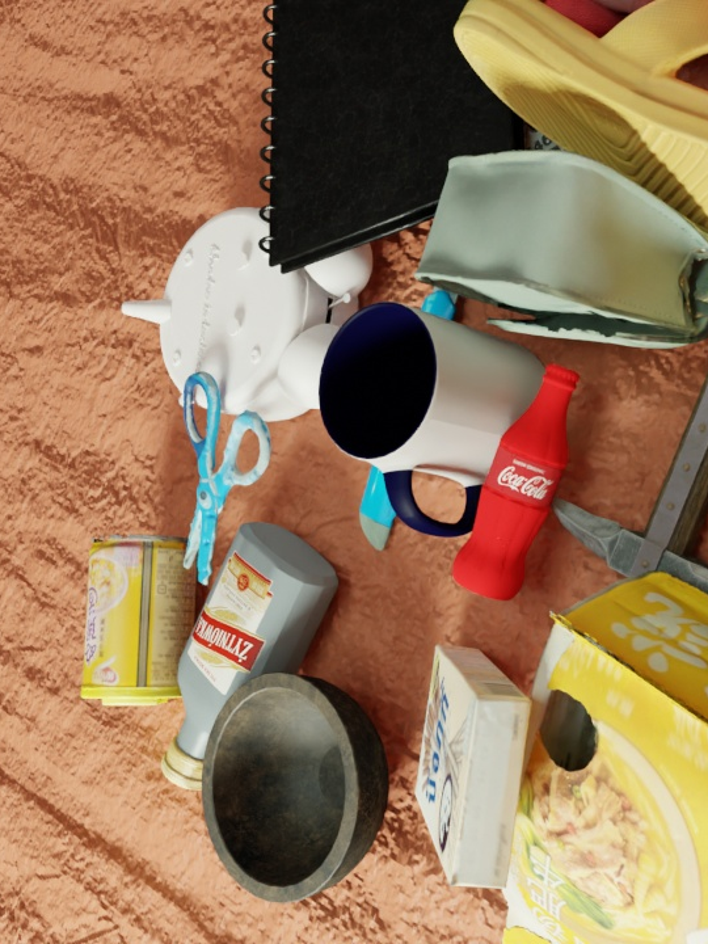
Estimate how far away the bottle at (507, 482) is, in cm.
60.1
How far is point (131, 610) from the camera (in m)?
0.733
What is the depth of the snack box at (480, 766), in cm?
57.2
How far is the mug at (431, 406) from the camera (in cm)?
61.8
